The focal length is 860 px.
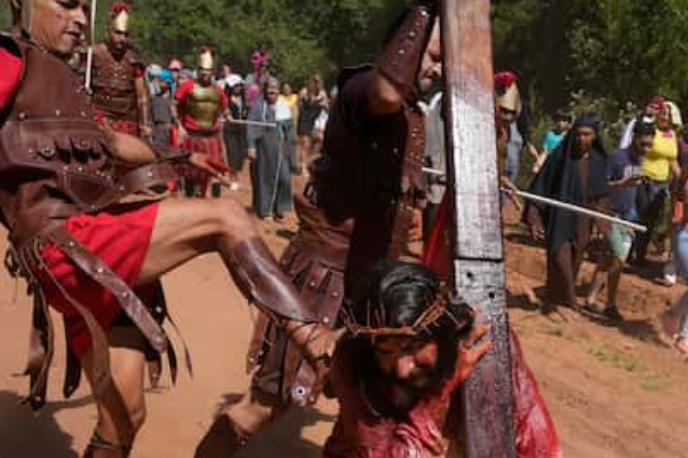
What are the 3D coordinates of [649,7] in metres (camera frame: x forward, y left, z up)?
(13.31, -4.58, 3.33)

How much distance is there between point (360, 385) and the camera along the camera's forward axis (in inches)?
101

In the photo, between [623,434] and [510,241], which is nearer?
[623,434]

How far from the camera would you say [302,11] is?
1341 inches

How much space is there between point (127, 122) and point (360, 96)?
4.72 meters

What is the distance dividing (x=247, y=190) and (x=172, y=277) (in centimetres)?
796

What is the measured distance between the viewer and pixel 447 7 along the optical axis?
95.5 inches

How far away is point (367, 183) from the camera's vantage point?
11.3ft

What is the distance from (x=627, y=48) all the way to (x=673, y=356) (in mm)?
7471

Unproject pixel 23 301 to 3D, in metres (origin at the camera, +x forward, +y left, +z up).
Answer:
(6.19, 2.37, -0.54)

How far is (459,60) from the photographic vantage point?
2375 millimetres

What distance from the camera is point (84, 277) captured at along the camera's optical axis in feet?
9.22

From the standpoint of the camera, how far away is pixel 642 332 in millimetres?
8141

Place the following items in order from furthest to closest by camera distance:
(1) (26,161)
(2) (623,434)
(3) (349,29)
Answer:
(3) (349,29)
(2) (623,434)
(1) (26,161)

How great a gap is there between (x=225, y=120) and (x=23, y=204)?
32.0 feet

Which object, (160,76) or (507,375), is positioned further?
(160,76)

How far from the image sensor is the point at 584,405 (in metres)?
5.55

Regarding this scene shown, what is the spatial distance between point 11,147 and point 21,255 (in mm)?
366

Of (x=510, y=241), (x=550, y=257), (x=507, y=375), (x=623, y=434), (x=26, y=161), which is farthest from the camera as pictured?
(x=510, y=241)

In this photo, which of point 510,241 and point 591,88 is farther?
point 591,88

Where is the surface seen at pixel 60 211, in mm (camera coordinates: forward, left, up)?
(2870, 965, 61)

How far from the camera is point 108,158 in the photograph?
3.09 meters

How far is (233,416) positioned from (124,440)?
22.3 inches
